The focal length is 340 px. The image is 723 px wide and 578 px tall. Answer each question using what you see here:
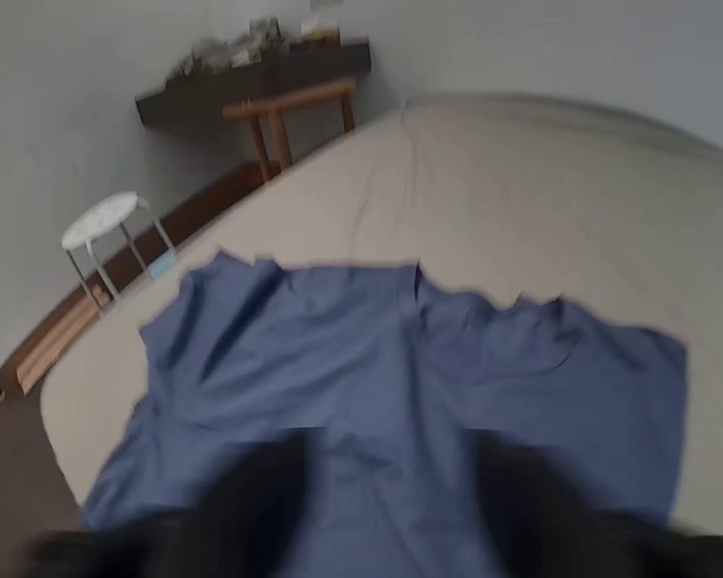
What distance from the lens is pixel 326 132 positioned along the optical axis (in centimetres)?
149.5

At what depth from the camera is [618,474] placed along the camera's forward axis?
0.173m

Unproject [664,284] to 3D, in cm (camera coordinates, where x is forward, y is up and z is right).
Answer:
(29.3, 0.5, 35.4)

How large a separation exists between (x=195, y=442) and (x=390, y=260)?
0.930 feet

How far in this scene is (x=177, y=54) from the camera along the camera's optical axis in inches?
51.67

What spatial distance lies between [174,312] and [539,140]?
79.3 cm

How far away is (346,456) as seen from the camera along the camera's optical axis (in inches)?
9.12

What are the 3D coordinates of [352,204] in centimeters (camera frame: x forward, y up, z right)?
(51.9, 13.2, -1.5)

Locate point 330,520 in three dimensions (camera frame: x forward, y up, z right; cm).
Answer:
(19.7, -15.8, -2.4)

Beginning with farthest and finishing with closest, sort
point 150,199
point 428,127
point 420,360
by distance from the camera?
1. point 150,199
2. point 428,127
3. point 420,360

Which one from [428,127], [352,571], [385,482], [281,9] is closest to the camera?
[352,571]

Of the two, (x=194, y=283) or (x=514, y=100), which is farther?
(x=514, y=100)

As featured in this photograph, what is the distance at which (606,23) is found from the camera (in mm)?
689

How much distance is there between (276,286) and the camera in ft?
1.271

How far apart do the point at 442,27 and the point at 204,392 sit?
1374mm

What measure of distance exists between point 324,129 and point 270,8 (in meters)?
0.712

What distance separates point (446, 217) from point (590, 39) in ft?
3.399

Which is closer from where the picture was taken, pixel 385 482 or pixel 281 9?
pixel 385 482

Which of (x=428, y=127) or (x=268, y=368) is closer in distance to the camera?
(x=268, y=368)

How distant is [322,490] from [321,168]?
1.931 feet

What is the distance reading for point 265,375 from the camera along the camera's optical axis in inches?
11.74

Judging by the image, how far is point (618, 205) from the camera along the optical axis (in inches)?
16.91

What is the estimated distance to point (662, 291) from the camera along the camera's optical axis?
0.286 metres
